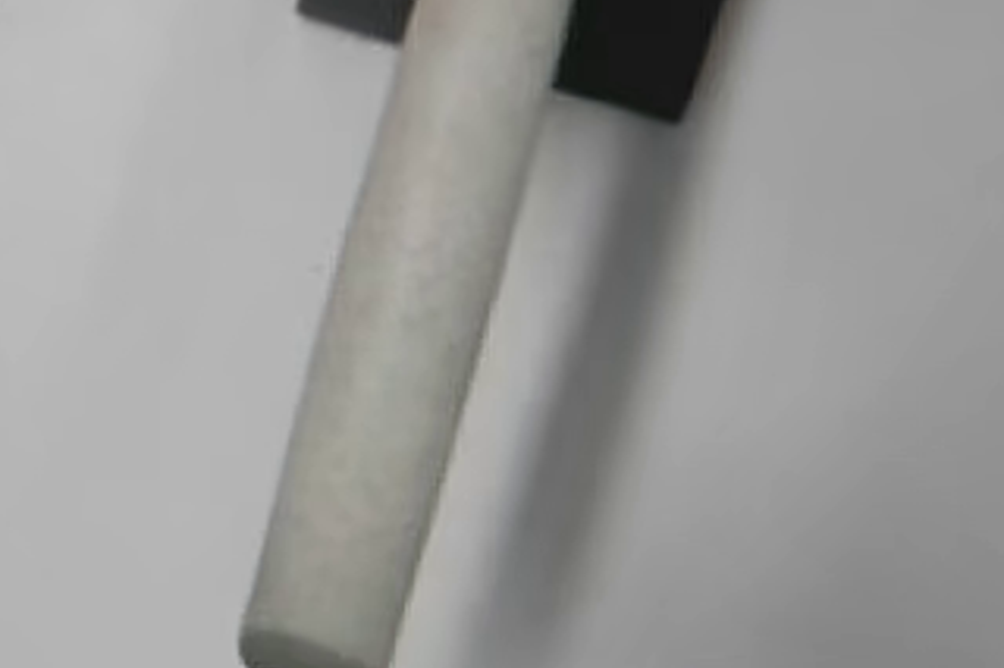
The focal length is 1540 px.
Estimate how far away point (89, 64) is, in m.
0.32
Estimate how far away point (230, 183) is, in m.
0.32
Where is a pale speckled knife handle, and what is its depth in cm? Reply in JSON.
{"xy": [481, 48], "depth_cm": 16.9}
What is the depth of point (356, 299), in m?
0.17
